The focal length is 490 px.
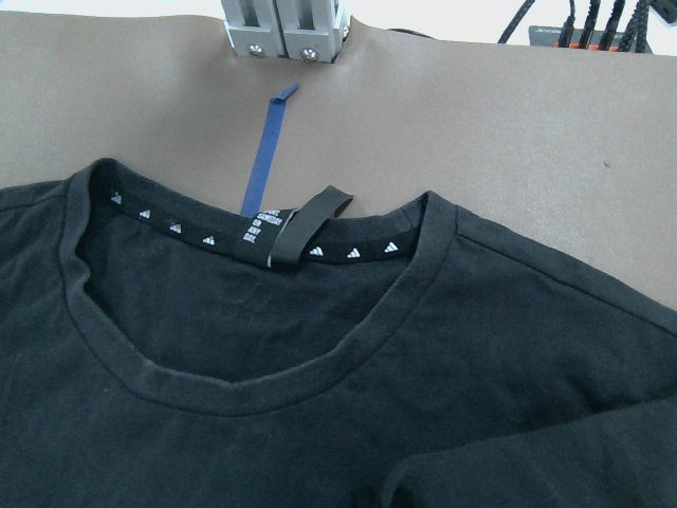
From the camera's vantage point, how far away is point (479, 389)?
218 millimetres

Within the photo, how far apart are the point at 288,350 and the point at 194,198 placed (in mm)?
103

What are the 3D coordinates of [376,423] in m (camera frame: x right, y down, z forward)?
(0.016, 0.075, 0.215)

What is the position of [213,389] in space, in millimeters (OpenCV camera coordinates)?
(-58, 63, 223)

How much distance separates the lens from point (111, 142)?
290 mm

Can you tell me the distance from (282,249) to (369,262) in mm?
44

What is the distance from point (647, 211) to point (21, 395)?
0.321m

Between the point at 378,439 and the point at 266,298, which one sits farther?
the point at 266,298

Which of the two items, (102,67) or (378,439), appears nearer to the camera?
(378,439)

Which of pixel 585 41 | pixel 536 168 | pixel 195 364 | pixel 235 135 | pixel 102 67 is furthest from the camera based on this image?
pixel 585 41

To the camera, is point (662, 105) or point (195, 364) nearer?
point (195, 364)

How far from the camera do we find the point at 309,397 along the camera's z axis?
22.0cm

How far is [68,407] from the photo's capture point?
0.227 metres

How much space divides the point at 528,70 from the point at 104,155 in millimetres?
254

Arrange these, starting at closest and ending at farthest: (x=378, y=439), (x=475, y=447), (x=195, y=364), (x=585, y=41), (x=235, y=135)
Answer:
(x=475, y=447), (x=378, y=439), (x=195, y=364), (x=235, y=135), (x=585, y=41)

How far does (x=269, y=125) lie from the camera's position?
28.5 centimetres

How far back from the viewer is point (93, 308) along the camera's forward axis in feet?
0.790

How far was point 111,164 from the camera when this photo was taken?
0.270 meters

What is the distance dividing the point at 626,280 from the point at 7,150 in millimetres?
351

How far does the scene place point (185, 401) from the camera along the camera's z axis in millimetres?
223

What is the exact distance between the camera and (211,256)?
254mm

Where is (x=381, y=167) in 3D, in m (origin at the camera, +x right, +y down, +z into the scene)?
(0.023, -0.047, 0.270)

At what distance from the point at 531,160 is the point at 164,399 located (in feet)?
0.729
